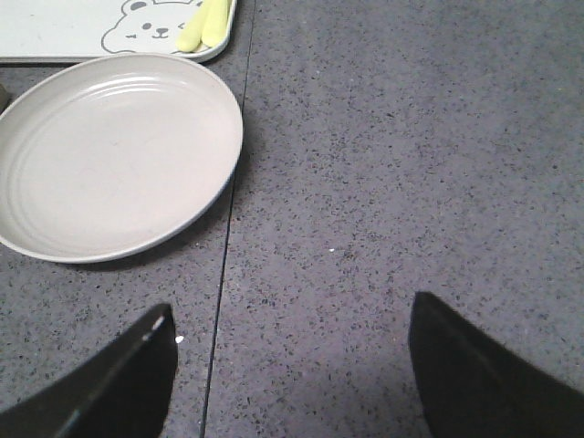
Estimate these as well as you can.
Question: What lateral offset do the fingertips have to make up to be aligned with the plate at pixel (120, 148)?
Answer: Probably 138 mm left.

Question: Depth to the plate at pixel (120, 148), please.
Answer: About 363 mm.

